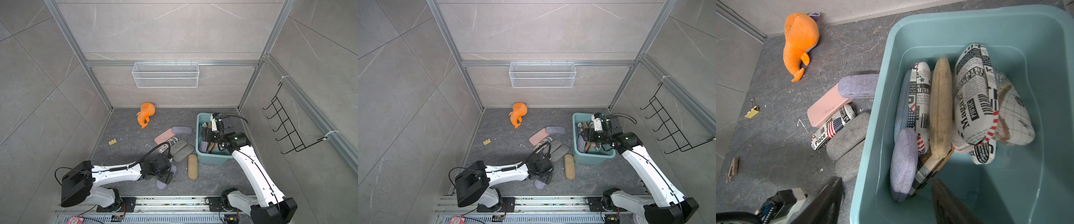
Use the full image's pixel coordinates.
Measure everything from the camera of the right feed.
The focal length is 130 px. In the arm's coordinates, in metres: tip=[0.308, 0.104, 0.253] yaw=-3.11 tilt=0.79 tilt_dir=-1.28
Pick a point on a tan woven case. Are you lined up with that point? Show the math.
Tan woven case: pixel (941, 108)
Where the gripper would land if lowered vertically: (904, 169)
Offset right in the image ≈ 0.057 m
Offset up in the image ≈ 0.080 m
Image right, in the arm's axes = (cos(yaw), sin(yaw)) = (cos(-3.11), sin(-3.11)) = (-1.000, -0.032)
Image up, in the arm's axes = (-sin(yaw), cos(yaw)) = (0.032, -1.000)
Move = offset right × image right + offset up × image up = 0.057 × (-1.000, -0.032) + 0.080 × (0.032, -1.000) = (-0.054, -0.082) m
Target = tip + move = (0.308, 0.104) + (-0.054, -0.082) = (0.254, 0.022) m
Distance to move = √((-0.054)² + (-0.082)²) = 0.098 m
Lined up (within 0.02 m)? 0.098 ≥ 0.02, so no
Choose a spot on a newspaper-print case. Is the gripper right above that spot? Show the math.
Newspaper-print case: pixel (973, 97)
Where the gripper would land if lowered vertically: (904, 169)
Offset right in the image ≈ 0.091 m
Offset up in the image ≈ 0.083 m
Image right, in the arm's axes = (cos(yaw), sin(yaw)) = (cos(-3.11), sin(-3.11)) = (-1.000, -0.032)
Image up, in the arm's axes = (-sin(yaw), cos(yaw)) = (0.032, -1.000)
Move = offset right × image right + offset up × image up = 0.091 × (-1.000, -0.032) + 0.083 × (0.032, -1.000) = (-0.088, -0.086) m
Target = tip + move = (0.308, 0.104) + (-0.088, -0.086) = (0.220, 0.018) m
Distance to move = √((-0.088)² + (-0.086)²) = 0.123 m
Lined up (within 0.02 m)? 0.123 ≥ 0.02, so no
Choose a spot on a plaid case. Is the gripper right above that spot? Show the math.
Plaid case: pixel (925, 170)
Where the gripper would land if lowered vertically: (904, 169)
Offset right in the image ≈ 0.030 m
Offset up in the image ≈ -0.010 m
Image right, in the arm's axes = (cos(yaw), sin(yaw)) = (cos(-3.11), sin(-3.11)) = (-1.000, -0.032)
Image up, in the arm's axes = (-sin(yaw), cos(yaw)) = (0.032, -1.000)
Move = offset right × image right + offset up × image up = 0.030 × (-1.000, -0.032) + (-0.010) × (0.032, -1.000) = (-0.030, 0.009) m
Target = tip + move = (0.308, 0.104) + (-0.030, 0.009) = (0.278, 0.113) m
Distance to move = √((-0.030)² + 0.009²) = 0.031 m
Lined up (within 0.02 m)? 0.031 ≥ 0.02, so no
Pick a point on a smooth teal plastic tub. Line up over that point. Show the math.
Smooth teal plastic tub: pixel (967, 13)
Where the gripper would land if lowered vertically: (904, 169)
Offset right in the image ≈ 0.102 m
Offset up in the image ≈ 0.202 m
Image right, in the arm's axes = (cos(yaw), sin(yaw)) = (cos(-3.11), sin(-3.11)) = (-1.000, -0.032)
Image up, in the arm's axes = (-sin(yaw), cos(yaw)) = (0.032, -1.000)
Move = offset right × image right + offset up × image up = 0.102 × (-1.000, -0.032) + 0.202 × (0.032, -1.000) = (-0.096, -0.205) m
Target = tip + move = (0.308, 0.104) + (-0.096, -0.205) = (0.212, -0.101) m
Distance to move = √((-0.096)² + (-0.205)²) = 0.226 m
Lined up before moving (within 0.02 m)? 0.226 ≥ 0.02, so no
